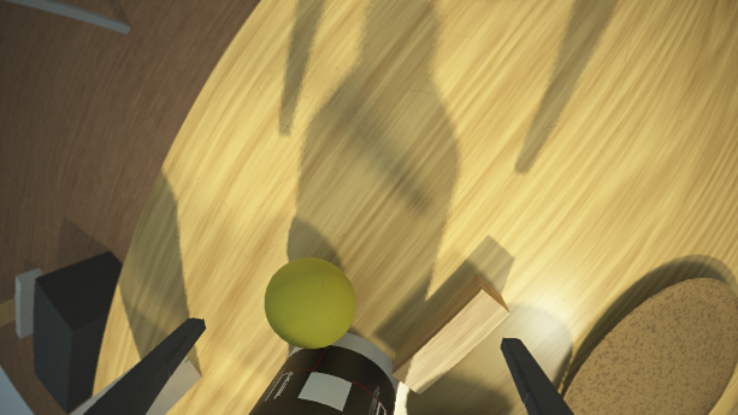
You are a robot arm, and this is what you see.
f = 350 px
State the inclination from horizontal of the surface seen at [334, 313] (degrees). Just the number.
49
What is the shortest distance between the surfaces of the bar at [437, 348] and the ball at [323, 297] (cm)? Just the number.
3.2
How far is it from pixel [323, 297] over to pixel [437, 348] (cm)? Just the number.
5.9
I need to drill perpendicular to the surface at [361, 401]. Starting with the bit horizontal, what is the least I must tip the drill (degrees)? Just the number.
0
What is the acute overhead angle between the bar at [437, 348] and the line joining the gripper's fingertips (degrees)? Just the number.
53
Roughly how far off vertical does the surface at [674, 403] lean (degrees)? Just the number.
90
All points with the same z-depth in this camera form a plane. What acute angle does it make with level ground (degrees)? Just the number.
13
